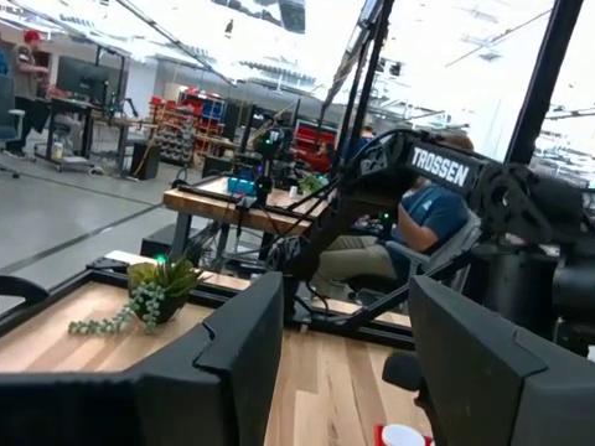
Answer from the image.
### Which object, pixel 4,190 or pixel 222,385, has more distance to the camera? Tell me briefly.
I'd go with pixel 4,190.

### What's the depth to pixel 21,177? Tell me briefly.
About 4.99 metres.

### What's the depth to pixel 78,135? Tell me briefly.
5.43 metres or so.

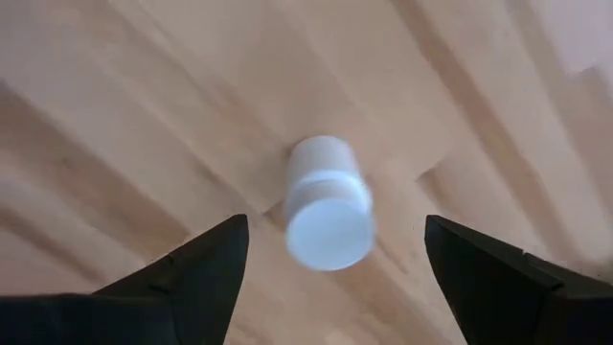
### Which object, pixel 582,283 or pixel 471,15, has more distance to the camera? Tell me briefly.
I'd go with pixel 471,15.

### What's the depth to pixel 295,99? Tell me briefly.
About 0.17 metres.

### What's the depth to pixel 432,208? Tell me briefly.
0.20 metres or so.

